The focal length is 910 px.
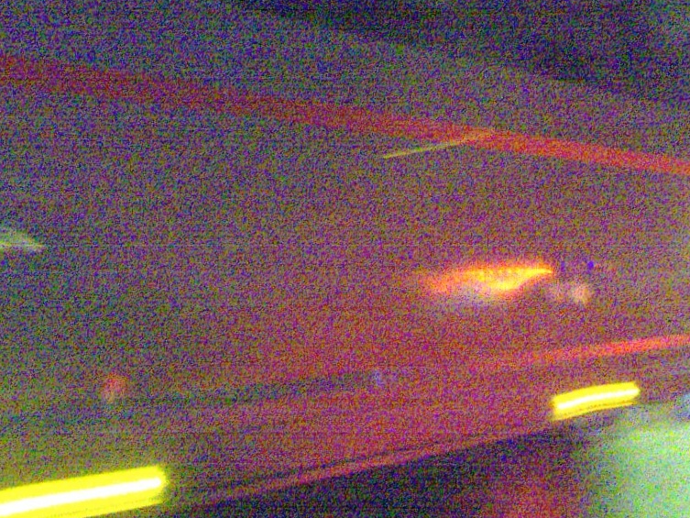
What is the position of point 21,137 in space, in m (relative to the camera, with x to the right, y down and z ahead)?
(-0.78, -0.28, 2.15)

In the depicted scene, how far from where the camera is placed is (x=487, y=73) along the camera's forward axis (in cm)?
342

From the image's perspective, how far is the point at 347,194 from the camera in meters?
2.94

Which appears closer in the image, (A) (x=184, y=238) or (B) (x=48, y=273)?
(B) (x=48, y=273)

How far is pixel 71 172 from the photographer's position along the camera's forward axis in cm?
225

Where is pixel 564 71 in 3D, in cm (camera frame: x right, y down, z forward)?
(91, -76, 385)

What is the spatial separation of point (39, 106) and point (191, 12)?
0.55 metres

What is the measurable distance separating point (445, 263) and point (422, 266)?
0.10m

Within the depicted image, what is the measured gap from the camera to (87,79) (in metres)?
2.26

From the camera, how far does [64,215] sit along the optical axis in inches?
87.5

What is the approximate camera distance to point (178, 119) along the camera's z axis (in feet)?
8.16

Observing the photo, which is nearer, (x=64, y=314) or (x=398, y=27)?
(x=64, y=314)

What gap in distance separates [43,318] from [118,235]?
0.96 feet

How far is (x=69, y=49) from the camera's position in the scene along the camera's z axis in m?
2.23

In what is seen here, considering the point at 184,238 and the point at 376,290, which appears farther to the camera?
the point at 376,290

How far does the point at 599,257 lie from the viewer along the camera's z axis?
4.01 m

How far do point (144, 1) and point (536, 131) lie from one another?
1836 mm

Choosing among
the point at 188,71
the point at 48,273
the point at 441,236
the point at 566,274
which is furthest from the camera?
the point at 566,274

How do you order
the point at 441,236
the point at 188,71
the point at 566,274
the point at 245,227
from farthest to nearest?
the point at 566,274, the point at 441,236, the point at 245,227, the point at 188,71

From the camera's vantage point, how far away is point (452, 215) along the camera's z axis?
10.8ft

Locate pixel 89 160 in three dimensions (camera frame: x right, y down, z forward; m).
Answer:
(-0.65, -0.24, 2.27)

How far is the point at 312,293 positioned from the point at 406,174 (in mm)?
583

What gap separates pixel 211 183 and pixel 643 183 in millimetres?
2448
